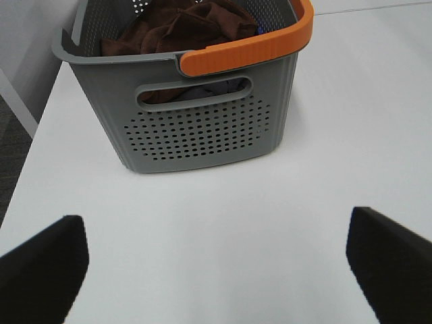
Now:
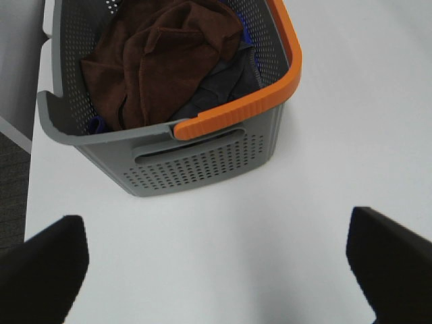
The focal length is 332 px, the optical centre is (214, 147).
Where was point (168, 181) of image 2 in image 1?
[168, 150]
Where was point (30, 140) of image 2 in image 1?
[36, 122]
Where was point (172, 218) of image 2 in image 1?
[167, 196]
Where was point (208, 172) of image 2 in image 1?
[210, 145]
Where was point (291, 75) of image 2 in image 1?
[304, 22]
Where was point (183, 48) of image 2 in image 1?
[200, 37]
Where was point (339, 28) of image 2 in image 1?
[351, 49]
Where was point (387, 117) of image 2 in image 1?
[399, 123]
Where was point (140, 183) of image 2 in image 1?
[139, 147]
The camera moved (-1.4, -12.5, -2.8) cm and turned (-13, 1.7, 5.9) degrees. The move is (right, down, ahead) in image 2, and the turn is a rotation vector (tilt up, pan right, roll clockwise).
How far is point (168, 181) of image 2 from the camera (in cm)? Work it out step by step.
Same point in image 1: (168, 150)
Lens distortion: small
With the camera's turn undone = (168, 150) rotated by (13, -1.7, -5.9) degrees = (153, 79)
Shift in y = 79 - 181 = -102 px
Pixels from centre = 79 - 147 = -68 px
Depth = (focal length × move down - pixels from centre × move ahead) / shift = (332 × (-12.5) - (-68) × (-2.8)) / (-102) = (-4150 - 190.4) / (-102) = -4340.4 / (-102) = 42.6 cm
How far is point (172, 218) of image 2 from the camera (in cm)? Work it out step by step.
Same point in image 1: (167, 196)
Lens distortion: small
With the camera's turn undone = (167, 196) rotated by (13, -1.7, -5.9) degrees = (159, 126)
Shift in y = 126 - 218 = -92 px
Pixels from centre = 126 - 147 = -21 px
Depth = (focal length × move down - pixels from centre × move ahead) / shift = (332 × (-12.5) - (-21) × (-2.8)) / (-92) = (-4150 - 58.8) / (-92) = -4208.8 / (-92) = 45.7 cm
